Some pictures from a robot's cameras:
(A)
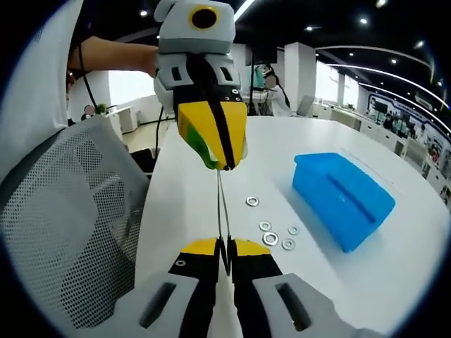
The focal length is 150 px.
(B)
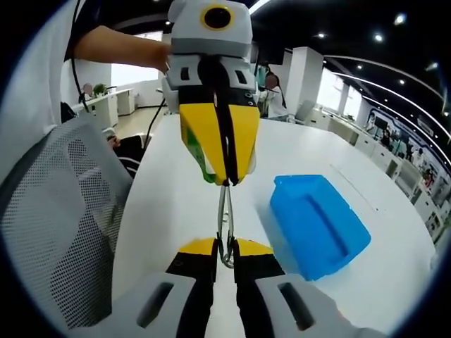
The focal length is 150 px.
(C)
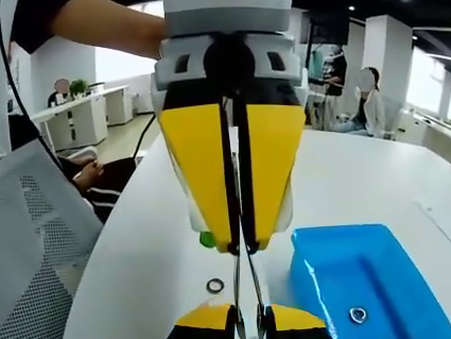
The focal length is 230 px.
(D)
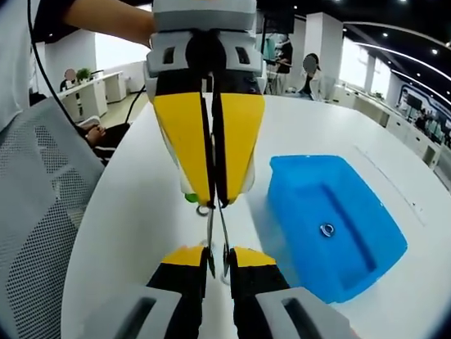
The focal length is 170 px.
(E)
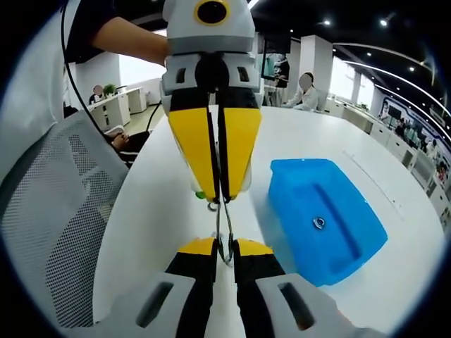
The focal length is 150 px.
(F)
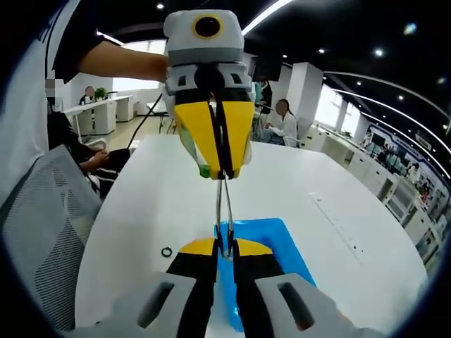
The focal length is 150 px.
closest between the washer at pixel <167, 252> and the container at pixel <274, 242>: the washer
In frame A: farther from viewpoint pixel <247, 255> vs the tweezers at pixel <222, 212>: the tweezers at pixel <222, 212>
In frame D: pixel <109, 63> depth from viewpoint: 301.0 centimeters
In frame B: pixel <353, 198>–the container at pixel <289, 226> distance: 26.8 centimeters
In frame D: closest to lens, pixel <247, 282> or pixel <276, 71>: pixel <247, 282>
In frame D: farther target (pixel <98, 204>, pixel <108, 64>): pixel <108, 64>
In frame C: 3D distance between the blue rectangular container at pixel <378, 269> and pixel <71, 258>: 38.8 centimeters
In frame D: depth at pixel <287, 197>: 16.3 centimeters
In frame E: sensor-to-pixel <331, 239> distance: 14.7 centimeters
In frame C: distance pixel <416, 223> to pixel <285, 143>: 38.3 centimeters
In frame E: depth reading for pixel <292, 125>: 49.2 centimeters
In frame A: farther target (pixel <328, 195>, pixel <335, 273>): pixel <328, 195>
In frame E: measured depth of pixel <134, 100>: 301.3 centimeters
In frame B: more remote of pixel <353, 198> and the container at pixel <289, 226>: pixel <353, 198>
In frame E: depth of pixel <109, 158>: 21.4 centimeters
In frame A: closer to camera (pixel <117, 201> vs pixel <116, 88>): pixel <117, 201>
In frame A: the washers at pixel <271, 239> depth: 15.6 centimeters
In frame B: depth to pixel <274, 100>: 187.6 centimeters
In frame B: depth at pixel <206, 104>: 8.6 centimeters
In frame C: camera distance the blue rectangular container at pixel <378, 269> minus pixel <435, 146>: -174.4 centimeters
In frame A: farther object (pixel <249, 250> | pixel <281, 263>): pixel <281, 263>
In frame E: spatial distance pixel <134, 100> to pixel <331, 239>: 431.8 centimeters
